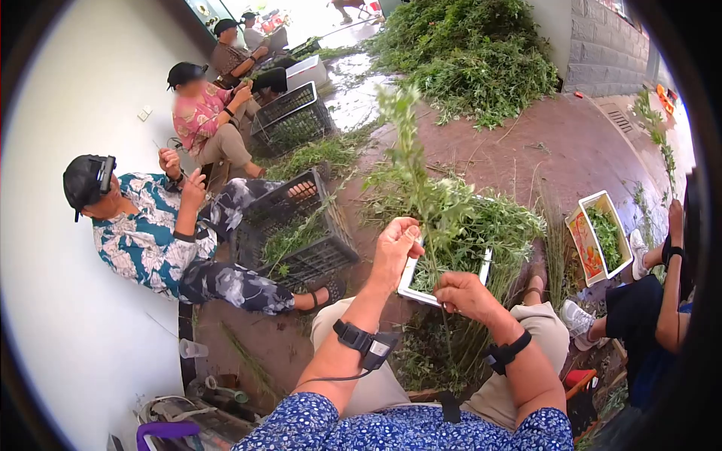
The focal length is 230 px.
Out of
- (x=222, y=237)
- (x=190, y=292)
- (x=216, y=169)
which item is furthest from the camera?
(x=216, y=169)

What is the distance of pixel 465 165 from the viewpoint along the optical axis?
0.988 metres

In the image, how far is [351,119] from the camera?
141.6cm

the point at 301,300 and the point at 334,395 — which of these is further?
the point at 301,300

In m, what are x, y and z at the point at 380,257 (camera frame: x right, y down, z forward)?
(0.052, 0.053, 0.375)

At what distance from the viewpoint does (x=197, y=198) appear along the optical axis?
60.1 cm

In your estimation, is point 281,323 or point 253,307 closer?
point 253,307

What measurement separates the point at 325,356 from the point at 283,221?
2.843 ft

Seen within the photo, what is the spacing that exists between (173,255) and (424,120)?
4.446ft

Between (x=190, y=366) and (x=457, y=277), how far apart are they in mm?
1446

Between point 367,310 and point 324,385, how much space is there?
149 mm

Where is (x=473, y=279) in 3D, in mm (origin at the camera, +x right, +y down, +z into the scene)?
(208, 91, 340)

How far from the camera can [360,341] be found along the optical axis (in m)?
0.342

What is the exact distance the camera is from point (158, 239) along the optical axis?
0.561m

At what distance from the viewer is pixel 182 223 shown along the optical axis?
572 mm

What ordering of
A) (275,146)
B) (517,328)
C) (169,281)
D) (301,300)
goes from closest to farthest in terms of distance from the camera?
1. (517,328)
2. (169,281)
3. (301,300)
4. (275,146)

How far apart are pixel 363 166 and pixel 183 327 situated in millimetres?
1417

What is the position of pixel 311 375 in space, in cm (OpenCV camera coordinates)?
(-6.2, 25.0, 32.2)

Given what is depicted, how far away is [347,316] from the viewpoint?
0.364 m

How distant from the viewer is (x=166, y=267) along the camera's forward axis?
20.82 inches

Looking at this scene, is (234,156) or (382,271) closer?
(382,271)

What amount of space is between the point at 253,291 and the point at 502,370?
69.5cm

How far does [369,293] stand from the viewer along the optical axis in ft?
1.185
